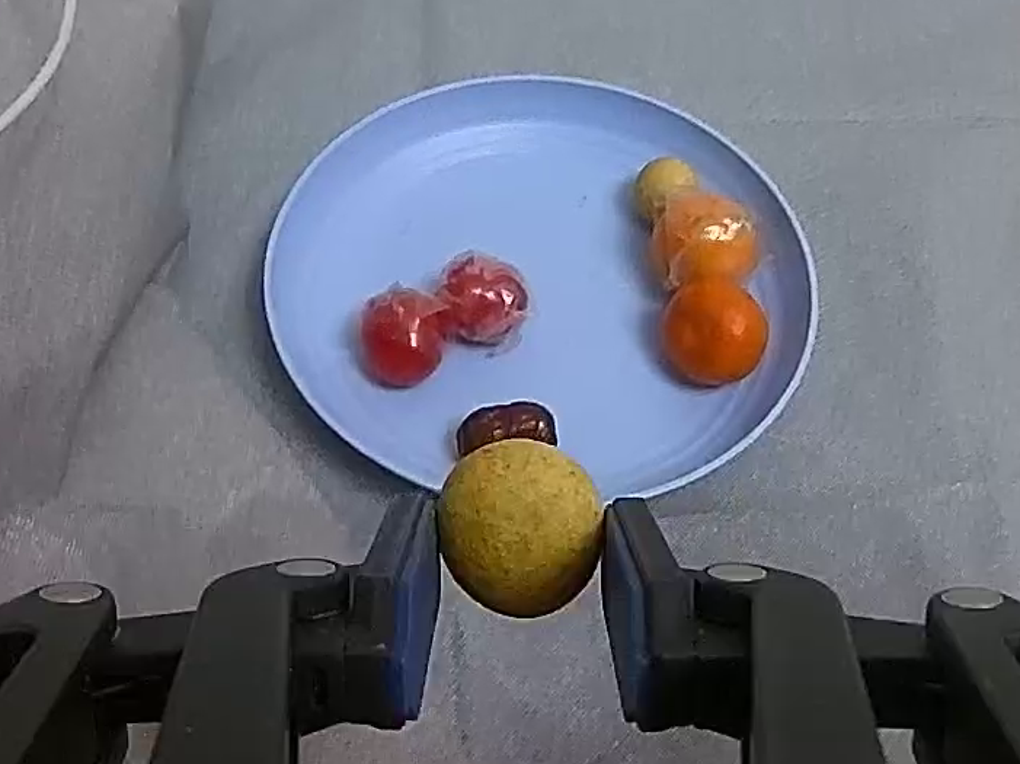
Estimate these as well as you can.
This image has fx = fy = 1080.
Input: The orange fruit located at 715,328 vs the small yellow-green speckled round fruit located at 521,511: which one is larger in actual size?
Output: The orange fruit.
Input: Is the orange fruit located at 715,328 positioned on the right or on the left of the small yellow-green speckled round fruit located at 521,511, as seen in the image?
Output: Right.
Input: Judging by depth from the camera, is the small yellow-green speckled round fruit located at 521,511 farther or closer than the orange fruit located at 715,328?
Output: Closer.
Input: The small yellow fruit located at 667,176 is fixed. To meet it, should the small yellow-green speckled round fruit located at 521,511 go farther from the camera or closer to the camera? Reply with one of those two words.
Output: Farther.
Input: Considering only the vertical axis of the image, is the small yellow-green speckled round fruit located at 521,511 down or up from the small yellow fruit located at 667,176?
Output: Down.
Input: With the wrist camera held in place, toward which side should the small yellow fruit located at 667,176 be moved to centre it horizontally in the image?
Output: Left.
